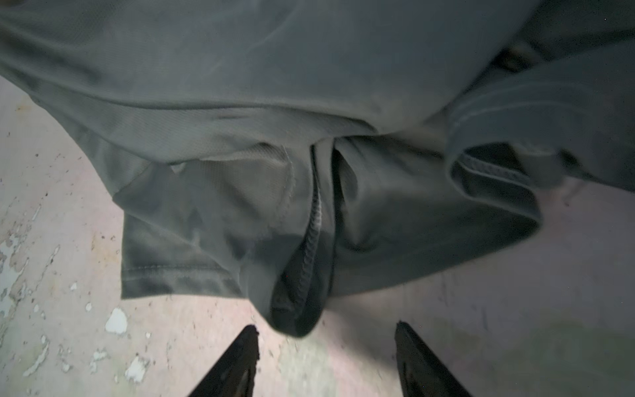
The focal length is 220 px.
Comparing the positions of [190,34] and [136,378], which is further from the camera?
[136,378]

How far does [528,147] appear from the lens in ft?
0.26

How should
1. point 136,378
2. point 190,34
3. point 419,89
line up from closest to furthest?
point 419,89 < point 190,34 < point 136,378

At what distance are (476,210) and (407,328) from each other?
2.36 inches

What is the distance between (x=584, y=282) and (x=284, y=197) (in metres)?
0.14

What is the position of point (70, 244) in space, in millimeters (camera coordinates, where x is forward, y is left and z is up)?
(181, 204, -29)

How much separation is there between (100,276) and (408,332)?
0.716ft

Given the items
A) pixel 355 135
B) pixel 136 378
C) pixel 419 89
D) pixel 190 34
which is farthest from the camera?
pixel 136 378

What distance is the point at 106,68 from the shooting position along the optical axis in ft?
0.48

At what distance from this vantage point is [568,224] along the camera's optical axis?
0.10 m

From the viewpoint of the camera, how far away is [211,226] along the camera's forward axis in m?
0.13

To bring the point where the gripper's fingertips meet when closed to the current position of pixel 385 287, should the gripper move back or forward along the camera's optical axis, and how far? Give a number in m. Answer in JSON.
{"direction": "forward", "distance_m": 0.018}

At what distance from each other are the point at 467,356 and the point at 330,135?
11.2cm

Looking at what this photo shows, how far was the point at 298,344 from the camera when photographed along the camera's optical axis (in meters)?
0.12

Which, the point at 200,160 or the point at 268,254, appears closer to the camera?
the point at 268,254

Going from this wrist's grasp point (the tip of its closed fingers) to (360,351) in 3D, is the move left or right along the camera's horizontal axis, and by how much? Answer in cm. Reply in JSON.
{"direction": "right", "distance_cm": 2.0}

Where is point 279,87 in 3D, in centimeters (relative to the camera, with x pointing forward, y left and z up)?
(10.3, 2.0, 5.1)

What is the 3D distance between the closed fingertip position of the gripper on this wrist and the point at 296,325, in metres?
0.02

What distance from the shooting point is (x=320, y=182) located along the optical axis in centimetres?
11.5

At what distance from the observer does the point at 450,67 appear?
0.278ft

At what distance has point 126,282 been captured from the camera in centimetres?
15.5

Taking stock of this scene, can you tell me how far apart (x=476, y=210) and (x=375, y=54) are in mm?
79

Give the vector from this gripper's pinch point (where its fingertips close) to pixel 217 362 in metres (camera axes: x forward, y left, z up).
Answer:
(-0.023, 0.032, 0.004)

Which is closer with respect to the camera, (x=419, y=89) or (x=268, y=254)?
(x=419, y=89)

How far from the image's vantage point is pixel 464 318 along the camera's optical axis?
102mm

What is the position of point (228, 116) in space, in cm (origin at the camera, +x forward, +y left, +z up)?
(11.6, 4.9, 4.3)

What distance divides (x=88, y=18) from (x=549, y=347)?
0.31 meters
